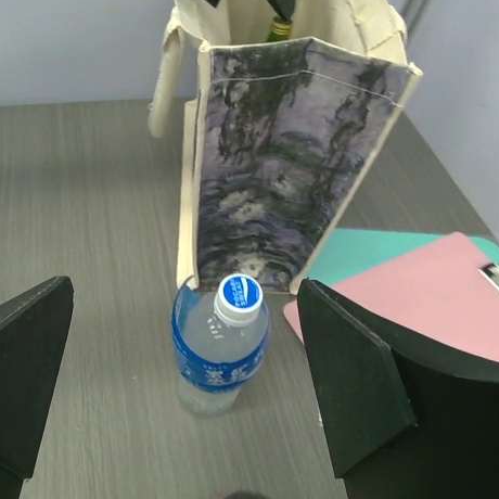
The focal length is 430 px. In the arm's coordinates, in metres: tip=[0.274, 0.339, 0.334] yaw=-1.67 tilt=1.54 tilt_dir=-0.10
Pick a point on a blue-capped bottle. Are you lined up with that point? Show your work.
Blue-capped bottle: pixel (222, 325)
Going straight down, the gripper lands at: (150, 464)
Error right in the image: about 0.039 m
Error up in the image: about 0.054 m
Image right, in the arm's axes = (cos(yaw), sin(yaw)) = (cos(-1.67), sin(-1.67)) = (-0.099, -0.995)
Image up, in the arm's axes = (-sin(yaw), cos(yaw)) = (0.995, -0.099)
Move = error right * image right + error up * image up = 0.039 * (-0.099, -0.995) + 0.054 * (0.995, -0.099) = (0.050, -0.044) m
Target = tip + move = (0.274, 0.339) + (0.050, -0.044) = (0.324, 0.295) m
Distance to move = sqrt(0.050^2 + (-0.044)^2) = 0.067 m
Lined up (within 0.02 m)? 0.067 >= 0.02, so no
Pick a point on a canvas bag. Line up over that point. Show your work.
Canvas bag: pixel (290, 119)
Going straight down, the gripper lands at: (150, 464)
Error right in the image: about 0.090 m
Error up in the image: about 0.210 m
Image right, in the arm's axes = (cos(yaw), sin(yaw)) = (cos(-1.67), sin(-1.67)) = (-0.099, -0.995)
Image up, in the arm's axes = (-sin(yaw), cos(yaw)) = (0.995, -0.099)
Move = error right * image right + error up * image up = 0.090 * (-0.099, -0.995) + 0.210 * (0.995, -0.099) = (0.200, -0.110) m
Target = tip + move = (0.274, 0.339) + (0.200, -0.110) = (0.474, 0.229) m
Distance to move = sqrt(0.200^2 + (-0.110)^2) = 0.228 m
Lined up before moving (within 0.02 m)? 0.228 >= 0.02, so no
